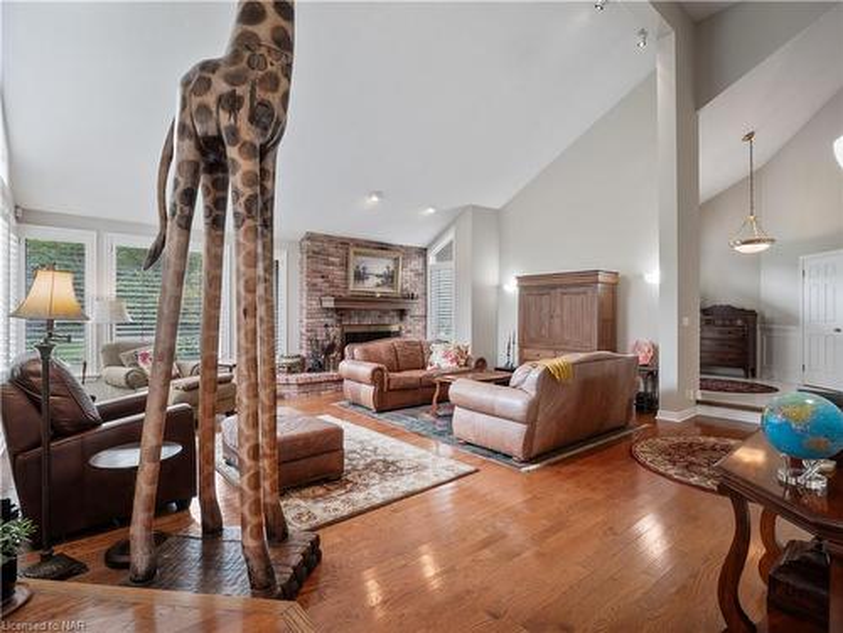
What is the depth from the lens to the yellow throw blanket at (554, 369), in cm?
339.8
